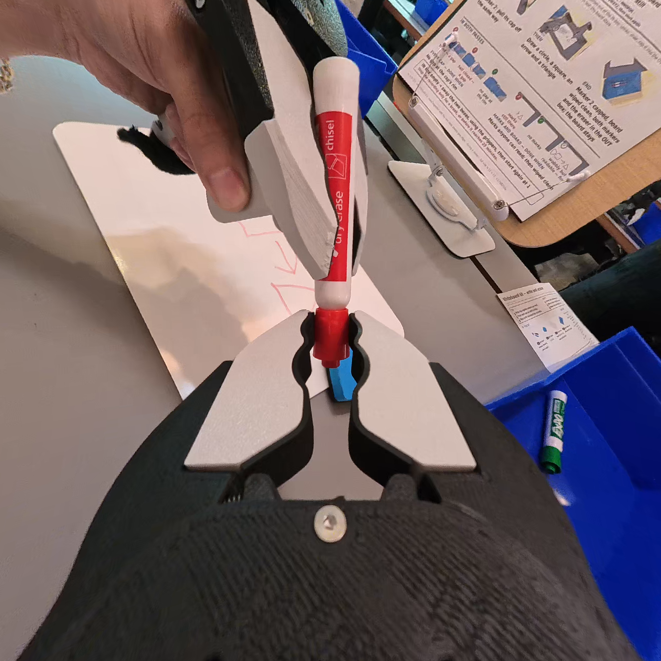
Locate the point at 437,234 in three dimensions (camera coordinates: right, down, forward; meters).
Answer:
(0.179, -0.162, 0.466)

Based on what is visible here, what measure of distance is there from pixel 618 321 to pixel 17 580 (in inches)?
41.30

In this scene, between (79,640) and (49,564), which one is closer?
(79,640)

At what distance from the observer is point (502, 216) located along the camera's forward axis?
0.358 meters

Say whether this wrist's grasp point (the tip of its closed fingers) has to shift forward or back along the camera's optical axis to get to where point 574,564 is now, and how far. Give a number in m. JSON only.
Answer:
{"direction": "back", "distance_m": 0.096}

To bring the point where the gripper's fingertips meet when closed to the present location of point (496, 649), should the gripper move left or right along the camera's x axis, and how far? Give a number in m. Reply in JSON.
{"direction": "right", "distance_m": 0.022}

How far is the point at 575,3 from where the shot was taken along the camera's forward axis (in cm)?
31.5

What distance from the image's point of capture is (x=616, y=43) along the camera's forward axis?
303mm

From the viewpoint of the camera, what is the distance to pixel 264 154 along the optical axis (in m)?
0.096

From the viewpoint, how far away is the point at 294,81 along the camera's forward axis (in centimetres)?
10.2

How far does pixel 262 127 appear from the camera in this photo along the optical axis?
92mm

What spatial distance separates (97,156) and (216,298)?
17.1 cm

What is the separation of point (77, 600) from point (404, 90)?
0.556m

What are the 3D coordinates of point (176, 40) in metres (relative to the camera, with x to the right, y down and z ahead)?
(-0.055, -0.103, 0.098)

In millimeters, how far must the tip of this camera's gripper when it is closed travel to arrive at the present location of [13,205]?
250

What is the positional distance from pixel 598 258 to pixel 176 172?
1.768 metres

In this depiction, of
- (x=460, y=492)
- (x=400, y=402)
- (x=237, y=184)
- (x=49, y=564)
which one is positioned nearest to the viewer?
(x=460, y=492)

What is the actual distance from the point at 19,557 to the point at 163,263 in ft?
0.623

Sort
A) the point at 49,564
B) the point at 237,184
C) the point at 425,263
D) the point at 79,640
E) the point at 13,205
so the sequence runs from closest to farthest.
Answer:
the point at 79,640
the point at 237,184
the point at 49,564
the point at 13,205
the point at 425,263

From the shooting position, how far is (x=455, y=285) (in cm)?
41.7

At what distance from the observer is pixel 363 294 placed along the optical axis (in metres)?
0.316

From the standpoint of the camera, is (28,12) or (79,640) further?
(28,12)

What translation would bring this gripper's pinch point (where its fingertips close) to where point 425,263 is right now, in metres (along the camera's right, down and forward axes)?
(0.138, -0.090, 0.262)

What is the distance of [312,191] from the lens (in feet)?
0.331

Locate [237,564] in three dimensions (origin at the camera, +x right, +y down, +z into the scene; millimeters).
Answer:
(-15, 38, 45)

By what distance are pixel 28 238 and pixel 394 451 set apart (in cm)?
27.7

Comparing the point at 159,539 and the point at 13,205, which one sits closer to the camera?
the point at 159,539
